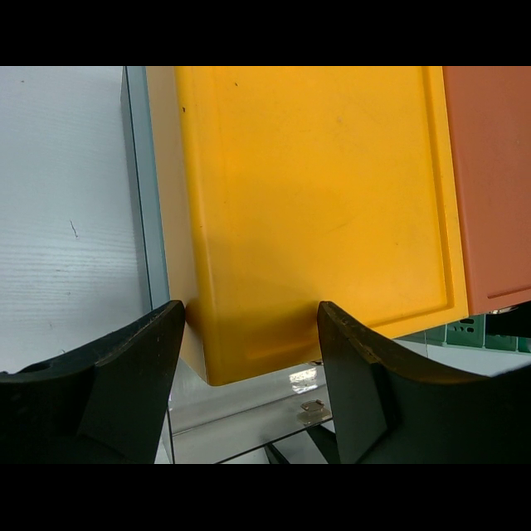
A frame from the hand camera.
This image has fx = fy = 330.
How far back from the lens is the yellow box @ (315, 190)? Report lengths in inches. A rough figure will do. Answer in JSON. {"result_in": 6}
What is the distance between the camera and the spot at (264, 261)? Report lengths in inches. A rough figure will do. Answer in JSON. {"result_in": 5}
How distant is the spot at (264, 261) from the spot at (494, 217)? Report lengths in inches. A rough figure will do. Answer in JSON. {"result_in": 6}
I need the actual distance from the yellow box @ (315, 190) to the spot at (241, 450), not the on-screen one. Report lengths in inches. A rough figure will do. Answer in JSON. {"result_in": 13}
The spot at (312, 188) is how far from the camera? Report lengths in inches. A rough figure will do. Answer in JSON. {"result_in": 6}
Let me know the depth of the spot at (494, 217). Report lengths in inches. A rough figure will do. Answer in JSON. {"result_in": 8}
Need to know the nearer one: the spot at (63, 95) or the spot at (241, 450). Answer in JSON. {"result": "spot at (63, 95)"}
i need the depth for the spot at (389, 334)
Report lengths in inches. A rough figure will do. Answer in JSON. {"result_in": 6}
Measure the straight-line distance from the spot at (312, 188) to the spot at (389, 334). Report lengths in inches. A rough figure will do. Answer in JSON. {"result_in": 3}
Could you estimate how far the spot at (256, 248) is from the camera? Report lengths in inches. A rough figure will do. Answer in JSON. {"result_in": 5}
